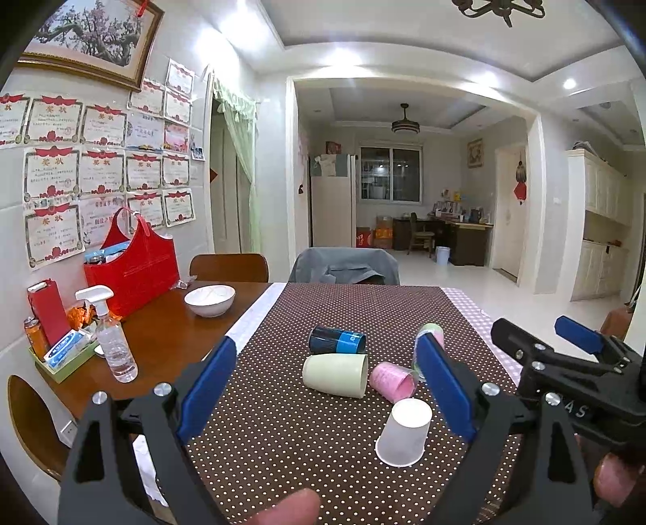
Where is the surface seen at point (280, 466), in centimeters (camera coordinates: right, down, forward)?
(-6.1, 26.9, 25.9)

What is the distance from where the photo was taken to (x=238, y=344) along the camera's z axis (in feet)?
1.832

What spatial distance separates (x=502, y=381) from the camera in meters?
0.373

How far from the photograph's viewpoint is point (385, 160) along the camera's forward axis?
4.781 metres

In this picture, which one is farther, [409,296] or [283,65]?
[283,65]

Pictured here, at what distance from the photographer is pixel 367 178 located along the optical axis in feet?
16.211

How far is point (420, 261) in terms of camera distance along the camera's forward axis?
400.2cm

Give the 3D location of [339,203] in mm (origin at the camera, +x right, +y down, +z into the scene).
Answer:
(238, -1077, 3932)

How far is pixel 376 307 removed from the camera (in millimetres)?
755

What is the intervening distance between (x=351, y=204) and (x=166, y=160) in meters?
3.166

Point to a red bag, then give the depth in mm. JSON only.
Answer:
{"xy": [135, 263], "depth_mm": 705}

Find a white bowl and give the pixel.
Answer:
(210, 300)

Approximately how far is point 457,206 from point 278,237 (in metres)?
3.936

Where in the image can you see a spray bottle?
[115, 343]

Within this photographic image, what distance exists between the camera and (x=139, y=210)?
911mm

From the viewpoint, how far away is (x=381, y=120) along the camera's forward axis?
162.80 inches

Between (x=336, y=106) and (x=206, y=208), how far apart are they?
3219 mm

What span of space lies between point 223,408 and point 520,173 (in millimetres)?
4299

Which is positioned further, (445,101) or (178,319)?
(445,101)

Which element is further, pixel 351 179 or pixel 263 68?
pixel 351 179
